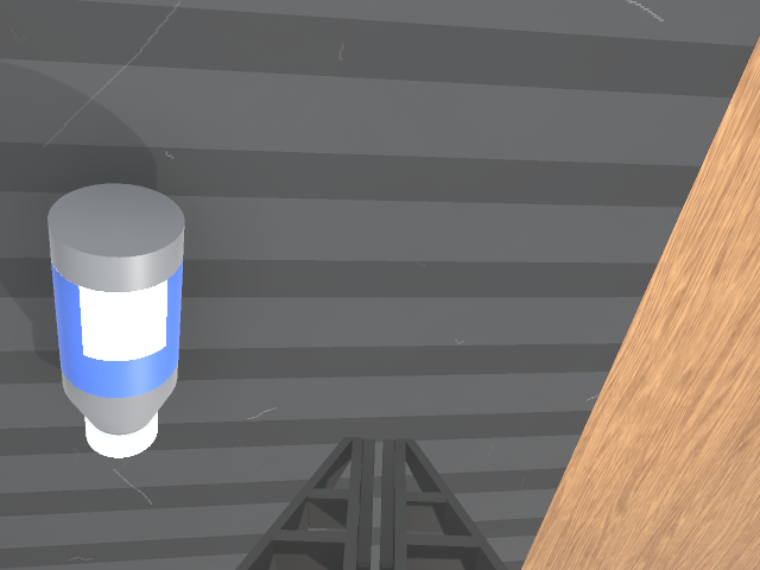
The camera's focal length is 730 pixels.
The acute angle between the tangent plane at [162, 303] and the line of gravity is 42 deg.
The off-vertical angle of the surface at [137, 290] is 67 deg.
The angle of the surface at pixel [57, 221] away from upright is 0 deg.
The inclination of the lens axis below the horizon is 50 deg.
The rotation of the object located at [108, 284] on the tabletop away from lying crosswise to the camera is 78 deg.
